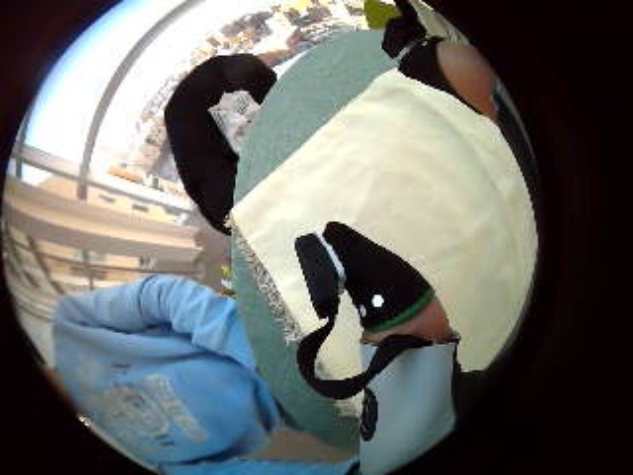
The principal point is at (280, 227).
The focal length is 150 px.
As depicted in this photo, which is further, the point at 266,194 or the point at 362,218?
the point at 266,194

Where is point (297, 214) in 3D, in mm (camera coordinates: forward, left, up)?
(152, -17, 13)

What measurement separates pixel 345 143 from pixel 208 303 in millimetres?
332

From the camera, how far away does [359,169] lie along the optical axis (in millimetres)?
127

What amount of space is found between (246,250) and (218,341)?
0.18 meters

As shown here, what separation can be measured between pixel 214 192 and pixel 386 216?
0.48 m

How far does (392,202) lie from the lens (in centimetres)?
10.8

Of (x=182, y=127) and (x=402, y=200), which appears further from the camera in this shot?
(x=182, y=127)

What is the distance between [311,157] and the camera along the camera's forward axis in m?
0.16

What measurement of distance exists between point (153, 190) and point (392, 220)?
5.535 ft

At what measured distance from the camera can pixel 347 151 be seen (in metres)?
0.14

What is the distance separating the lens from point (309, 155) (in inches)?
6.44

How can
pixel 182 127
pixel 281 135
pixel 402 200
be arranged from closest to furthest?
pixel 402 200 < pixel 281 135 < pixel 182 127

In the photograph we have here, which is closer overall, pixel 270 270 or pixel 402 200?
pixel 402 200

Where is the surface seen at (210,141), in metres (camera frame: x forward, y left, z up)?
(0.437, 0.232, 0.285)

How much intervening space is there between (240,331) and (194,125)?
0.57 metres

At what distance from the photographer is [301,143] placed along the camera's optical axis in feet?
0.62

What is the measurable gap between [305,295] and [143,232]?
1.41m

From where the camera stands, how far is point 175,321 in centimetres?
22.8

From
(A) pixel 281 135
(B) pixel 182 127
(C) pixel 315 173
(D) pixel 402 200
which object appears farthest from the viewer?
(B) pixel 182 127

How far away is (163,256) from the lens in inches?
42.00

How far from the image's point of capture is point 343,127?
0.473 feet

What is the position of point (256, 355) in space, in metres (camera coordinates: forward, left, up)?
(0.170, 0.034, -0.178)
